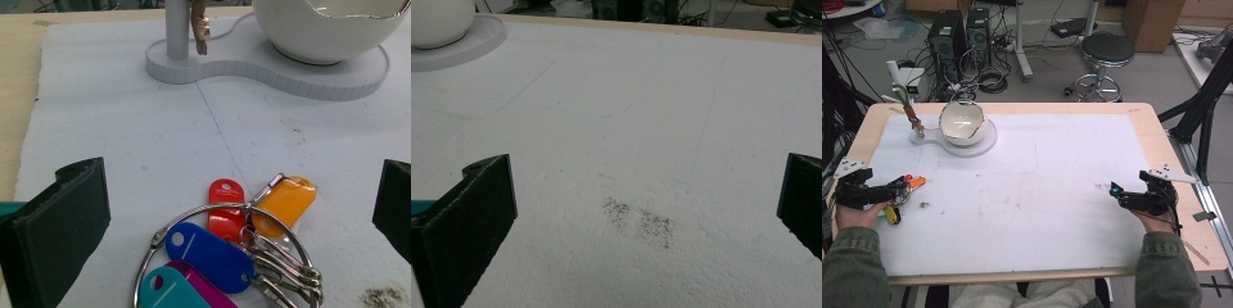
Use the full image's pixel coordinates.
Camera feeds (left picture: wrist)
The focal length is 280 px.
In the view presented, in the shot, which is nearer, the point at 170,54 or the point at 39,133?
the point at 39,133

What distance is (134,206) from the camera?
16.8 cm

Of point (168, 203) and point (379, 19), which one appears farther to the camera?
point (379, 19)

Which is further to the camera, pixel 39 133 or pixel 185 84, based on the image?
pixel 185 84

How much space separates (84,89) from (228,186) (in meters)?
0.151

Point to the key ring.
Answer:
(230, 257)

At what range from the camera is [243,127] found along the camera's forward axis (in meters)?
0.219

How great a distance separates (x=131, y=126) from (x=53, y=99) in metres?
0.072

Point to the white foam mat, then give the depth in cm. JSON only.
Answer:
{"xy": [135, 128], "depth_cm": 21.0}

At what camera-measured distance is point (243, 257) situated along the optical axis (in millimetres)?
138

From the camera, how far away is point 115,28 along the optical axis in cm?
31.1

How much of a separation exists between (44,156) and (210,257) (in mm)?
131

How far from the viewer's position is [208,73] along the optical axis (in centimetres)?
25.9

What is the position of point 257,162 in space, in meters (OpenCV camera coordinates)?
(0.037, 0.006, 0.197)

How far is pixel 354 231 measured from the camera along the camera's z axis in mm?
166

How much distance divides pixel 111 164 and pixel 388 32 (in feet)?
0.790

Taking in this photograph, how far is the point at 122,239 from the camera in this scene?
0.504ft

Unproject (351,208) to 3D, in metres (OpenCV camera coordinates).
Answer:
(0.094, 0.035, 0.176)

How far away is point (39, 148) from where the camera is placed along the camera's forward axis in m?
0.192
